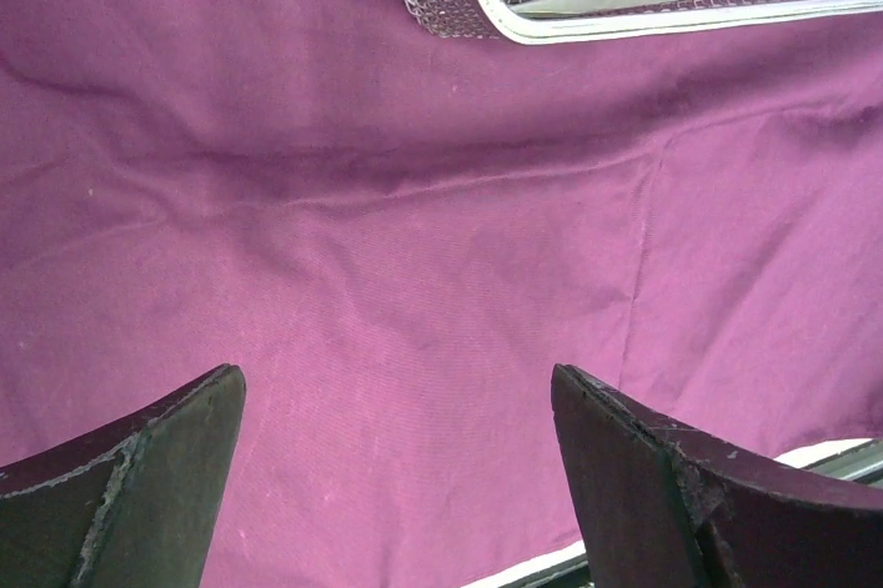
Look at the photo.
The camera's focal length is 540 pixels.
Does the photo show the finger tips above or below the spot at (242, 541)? In the photo, the finger tips are above the spot at (242, 541).
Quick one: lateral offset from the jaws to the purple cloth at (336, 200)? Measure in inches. Something like 1.0 inches left.
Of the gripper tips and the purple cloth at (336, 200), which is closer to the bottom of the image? The gripper tips are nearer the bottom of the image than the purple cloth at (336, 200).
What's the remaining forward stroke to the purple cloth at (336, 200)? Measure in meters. 0.097 meters.
